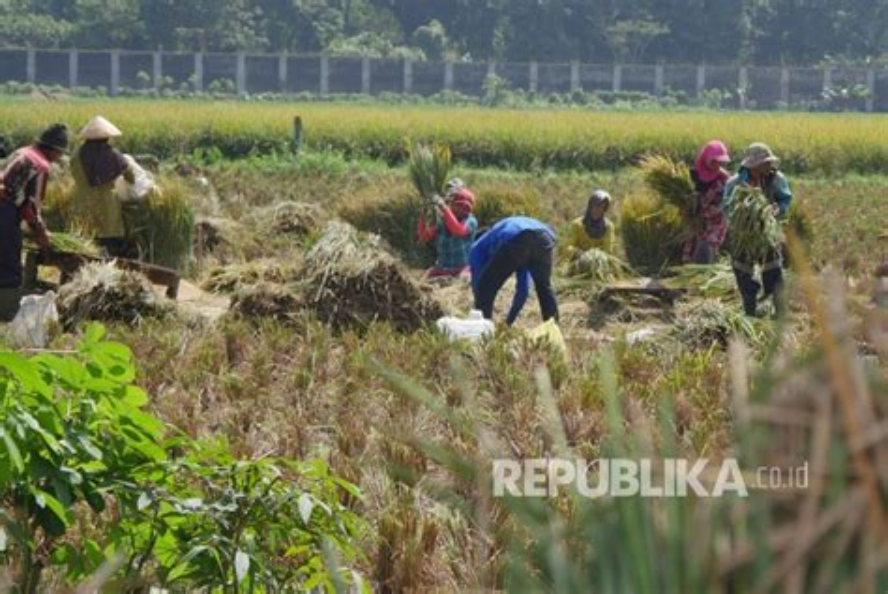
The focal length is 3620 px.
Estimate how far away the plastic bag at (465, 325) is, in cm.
1735.9
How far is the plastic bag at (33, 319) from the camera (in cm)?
1776.6
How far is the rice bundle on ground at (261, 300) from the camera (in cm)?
1932.8
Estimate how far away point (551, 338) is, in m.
16.953
